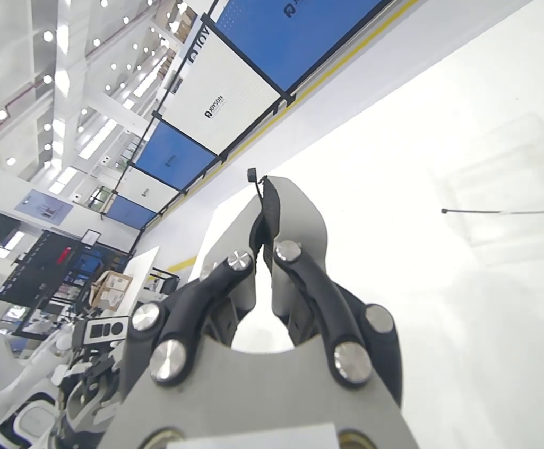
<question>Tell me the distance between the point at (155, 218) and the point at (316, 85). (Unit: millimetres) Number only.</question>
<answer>3839</answer>
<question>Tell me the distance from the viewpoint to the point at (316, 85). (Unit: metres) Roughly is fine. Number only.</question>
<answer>1.98</answer>
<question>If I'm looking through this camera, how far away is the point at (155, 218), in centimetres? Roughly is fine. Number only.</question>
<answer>456</answer>
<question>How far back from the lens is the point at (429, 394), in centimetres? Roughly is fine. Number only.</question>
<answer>23</answer>
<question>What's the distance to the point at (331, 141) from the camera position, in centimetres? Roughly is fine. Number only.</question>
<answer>50</answer>
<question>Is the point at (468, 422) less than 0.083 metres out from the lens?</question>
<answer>no</answer>
